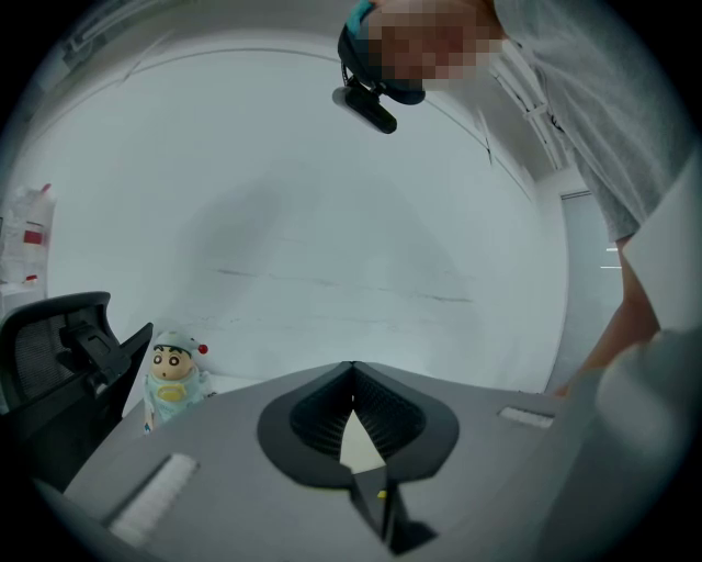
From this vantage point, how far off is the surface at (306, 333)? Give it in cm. 44.2 centimeters
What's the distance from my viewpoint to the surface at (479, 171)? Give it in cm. 71.7 centimeters
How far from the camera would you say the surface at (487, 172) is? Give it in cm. 74.9 centimeters
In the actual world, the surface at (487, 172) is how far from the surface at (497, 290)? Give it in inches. 29.1 inches
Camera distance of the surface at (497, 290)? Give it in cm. 76.5 centimeters
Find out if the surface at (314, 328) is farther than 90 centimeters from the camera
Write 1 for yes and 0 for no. 0
